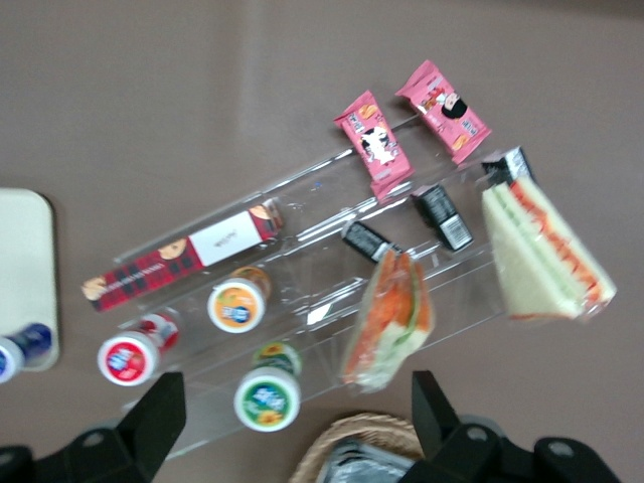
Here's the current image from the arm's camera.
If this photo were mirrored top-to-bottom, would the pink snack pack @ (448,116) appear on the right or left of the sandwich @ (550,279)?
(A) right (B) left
(B)
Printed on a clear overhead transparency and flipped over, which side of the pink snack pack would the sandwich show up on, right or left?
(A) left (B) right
(A)
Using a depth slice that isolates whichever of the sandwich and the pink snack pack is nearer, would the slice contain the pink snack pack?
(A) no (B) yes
(A)
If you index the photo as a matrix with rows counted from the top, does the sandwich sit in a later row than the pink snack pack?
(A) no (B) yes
(B)
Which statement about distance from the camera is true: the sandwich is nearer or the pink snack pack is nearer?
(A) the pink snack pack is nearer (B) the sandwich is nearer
(B)
